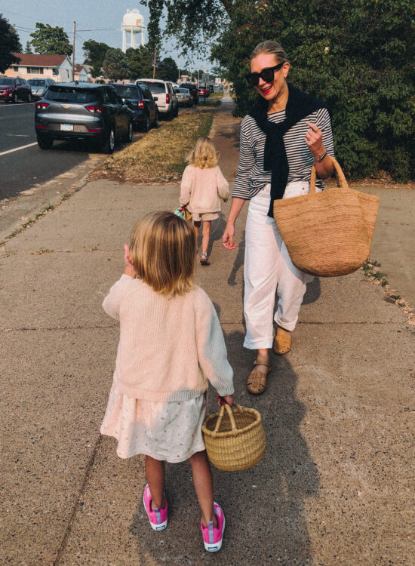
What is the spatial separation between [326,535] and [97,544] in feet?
3.26

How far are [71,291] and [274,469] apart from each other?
2879mm

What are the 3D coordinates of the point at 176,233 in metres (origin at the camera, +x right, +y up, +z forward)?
(-0.12, 0.19, 1.81)

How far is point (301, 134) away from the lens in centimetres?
301

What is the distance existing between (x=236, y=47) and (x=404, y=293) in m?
7.37

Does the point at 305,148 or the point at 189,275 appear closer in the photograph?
the point at 189,275

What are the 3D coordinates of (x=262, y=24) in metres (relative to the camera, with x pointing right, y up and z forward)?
(1.09, 5.15, 9.66)

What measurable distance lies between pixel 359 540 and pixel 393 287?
322 cm

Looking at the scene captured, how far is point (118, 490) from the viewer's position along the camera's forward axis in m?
2.38

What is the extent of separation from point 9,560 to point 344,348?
2.58 m

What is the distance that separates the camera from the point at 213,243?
6.41m

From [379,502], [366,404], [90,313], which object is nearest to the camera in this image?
[379,502]

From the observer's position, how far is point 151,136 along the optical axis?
1658 centimetres

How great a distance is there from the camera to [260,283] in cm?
327

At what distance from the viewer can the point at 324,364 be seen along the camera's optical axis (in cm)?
346

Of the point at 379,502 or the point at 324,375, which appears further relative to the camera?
the point at 324,375

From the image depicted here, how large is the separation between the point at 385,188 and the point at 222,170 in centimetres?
351

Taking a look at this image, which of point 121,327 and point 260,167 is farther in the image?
point 260,167

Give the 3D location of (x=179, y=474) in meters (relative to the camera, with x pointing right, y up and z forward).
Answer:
(-0.15, -0.99, 2.50)

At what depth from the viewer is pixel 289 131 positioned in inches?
119

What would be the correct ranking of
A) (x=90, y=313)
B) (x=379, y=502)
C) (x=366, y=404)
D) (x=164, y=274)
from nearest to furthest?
1. (x=164, y=274)
2. (x=379, y=502)
3. (x=366, y=404)
4. (x=90, y=313)

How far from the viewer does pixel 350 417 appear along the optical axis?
2.87 m

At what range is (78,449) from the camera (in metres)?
2.64
